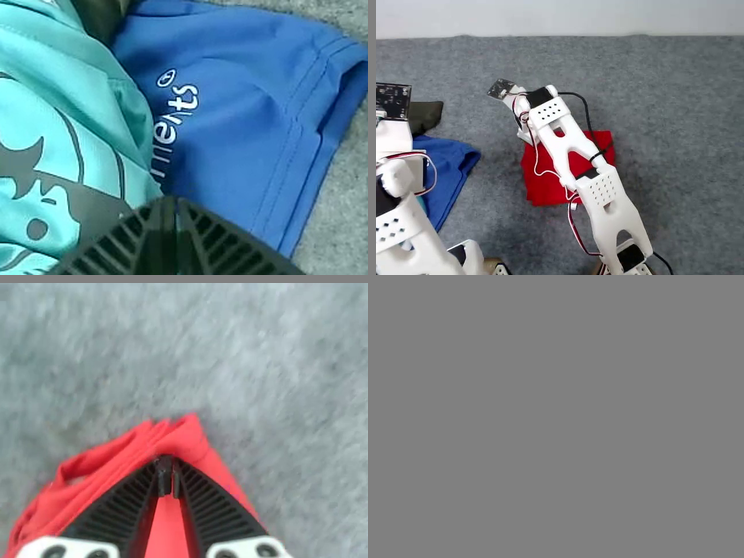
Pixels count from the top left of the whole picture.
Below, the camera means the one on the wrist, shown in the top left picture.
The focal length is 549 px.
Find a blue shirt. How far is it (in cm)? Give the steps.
Position in the image: (244, 118)
Opposite edges: (114, 46), (334, 153)
Span in pixels = √((334 - 114)² + (153 - 46)²) = 245 px
Physical span ≈ 13.6 cm
Distance = focal length · physical span / span in pixels = 549 · 13.6 / 245 = 30.5 cm
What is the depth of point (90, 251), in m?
0.108
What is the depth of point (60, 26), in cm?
27.3
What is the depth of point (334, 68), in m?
0.259
